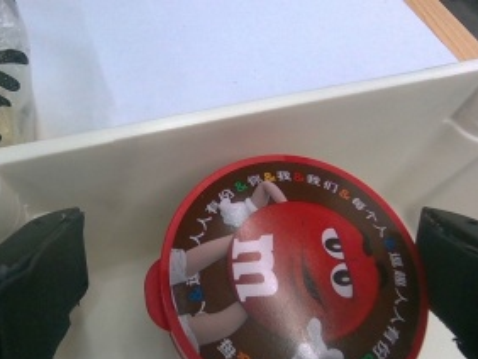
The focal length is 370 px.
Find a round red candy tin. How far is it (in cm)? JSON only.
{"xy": [285, 287], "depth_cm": 8.3}
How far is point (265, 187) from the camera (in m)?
0.095
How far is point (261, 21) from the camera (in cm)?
24.3
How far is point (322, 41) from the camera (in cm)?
24.0
